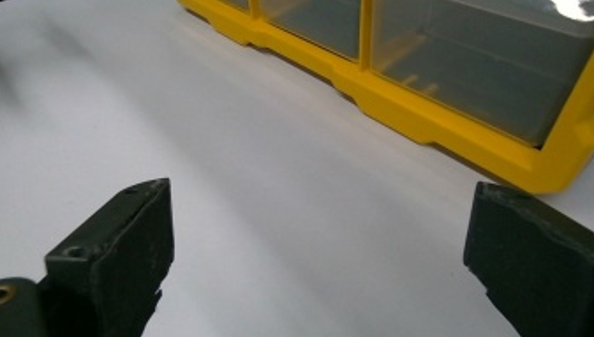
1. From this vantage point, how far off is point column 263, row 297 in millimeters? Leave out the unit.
184
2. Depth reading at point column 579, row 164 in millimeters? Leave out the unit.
181
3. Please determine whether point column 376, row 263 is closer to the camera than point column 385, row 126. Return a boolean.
true
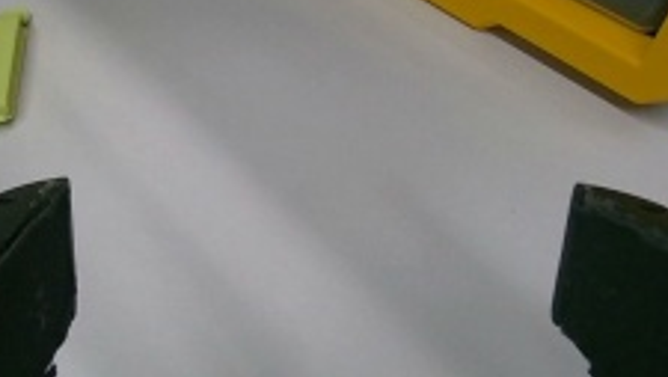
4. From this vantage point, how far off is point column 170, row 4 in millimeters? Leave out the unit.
274
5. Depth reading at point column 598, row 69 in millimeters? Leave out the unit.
241
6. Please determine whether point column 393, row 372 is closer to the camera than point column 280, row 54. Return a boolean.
true
